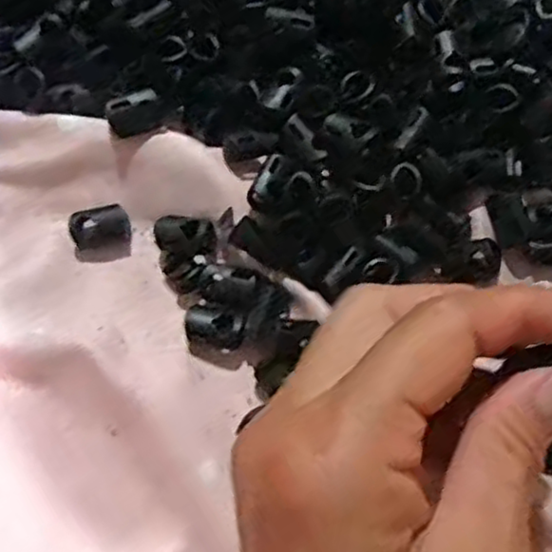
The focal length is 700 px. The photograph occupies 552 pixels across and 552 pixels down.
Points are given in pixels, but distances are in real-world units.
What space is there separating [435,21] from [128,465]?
7.33 inches

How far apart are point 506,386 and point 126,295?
0.138m

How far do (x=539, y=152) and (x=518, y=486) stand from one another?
13.3cm

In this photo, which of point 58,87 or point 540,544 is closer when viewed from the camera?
point 540,544

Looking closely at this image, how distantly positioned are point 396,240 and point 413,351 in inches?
3.67

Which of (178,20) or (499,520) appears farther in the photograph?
(178,20)

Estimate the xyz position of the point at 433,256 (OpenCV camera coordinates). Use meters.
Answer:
(0.056, -0.007, 0.242)

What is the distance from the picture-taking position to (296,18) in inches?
9.56

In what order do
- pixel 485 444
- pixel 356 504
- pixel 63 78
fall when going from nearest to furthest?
pixel 356 504, pixel 485 444, pixel 63 78

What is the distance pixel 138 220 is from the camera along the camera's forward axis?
258mm

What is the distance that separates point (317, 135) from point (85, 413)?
0.122m

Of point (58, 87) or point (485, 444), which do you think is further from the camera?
point (58, 87)

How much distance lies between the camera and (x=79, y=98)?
0.841 ft

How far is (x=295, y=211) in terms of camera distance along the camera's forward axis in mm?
243

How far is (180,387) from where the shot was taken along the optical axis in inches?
9.50

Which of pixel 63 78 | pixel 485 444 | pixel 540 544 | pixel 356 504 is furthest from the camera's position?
pixel 63 78

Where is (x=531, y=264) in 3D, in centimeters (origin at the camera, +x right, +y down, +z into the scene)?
(9.3, -0.4, 24.6)

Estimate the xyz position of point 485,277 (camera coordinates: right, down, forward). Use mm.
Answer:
(75, 1, 242)

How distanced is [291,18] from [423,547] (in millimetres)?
178

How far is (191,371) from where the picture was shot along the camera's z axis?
0.799 ft

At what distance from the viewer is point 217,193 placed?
251 mm

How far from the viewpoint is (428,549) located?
149 mm

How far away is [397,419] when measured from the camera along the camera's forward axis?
0.148 metres
